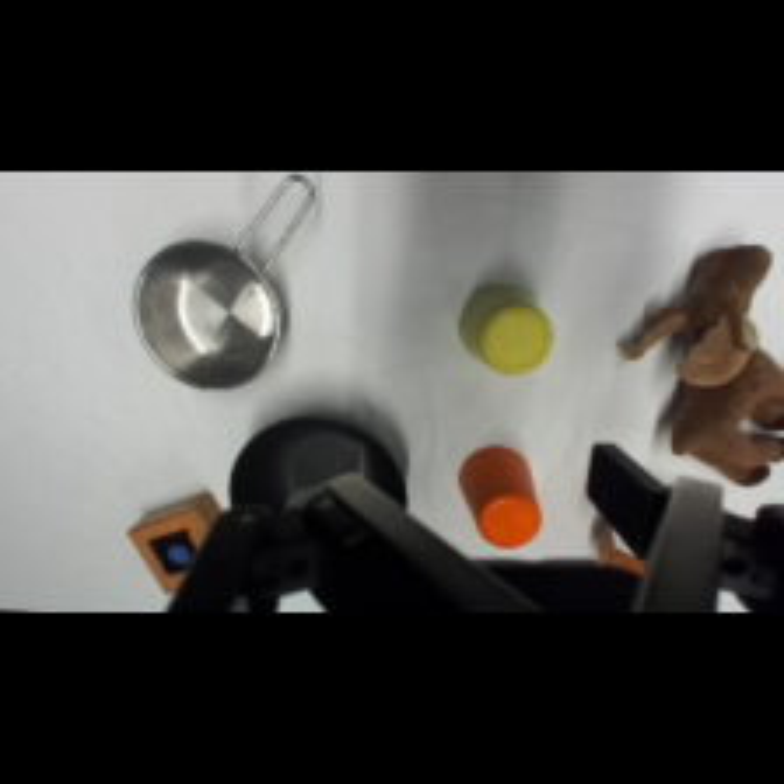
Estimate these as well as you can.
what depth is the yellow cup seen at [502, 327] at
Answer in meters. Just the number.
0.335
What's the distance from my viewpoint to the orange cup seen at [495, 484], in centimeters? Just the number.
39.7
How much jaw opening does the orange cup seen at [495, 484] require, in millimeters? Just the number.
63
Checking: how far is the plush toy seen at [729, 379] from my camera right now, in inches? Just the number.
14.5
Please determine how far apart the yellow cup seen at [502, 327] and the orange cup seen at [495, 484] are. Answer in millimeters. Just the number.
152
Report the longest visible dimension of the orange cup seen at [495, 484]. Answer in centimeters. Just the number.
9.7
